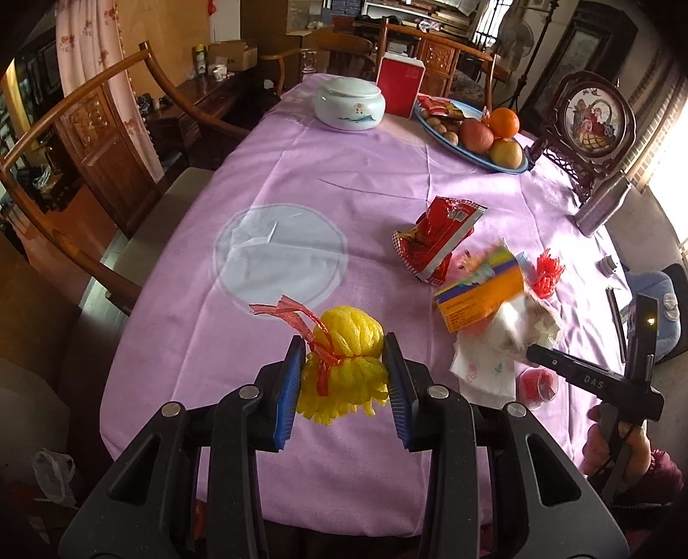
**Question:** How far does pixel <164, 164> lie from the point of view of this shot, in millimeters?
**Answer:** 1428 mm

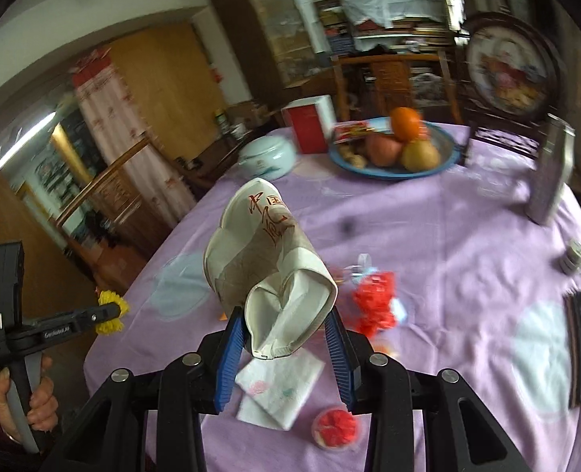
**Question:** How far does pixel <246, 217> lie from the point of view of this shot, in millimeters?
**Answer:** 143 mm

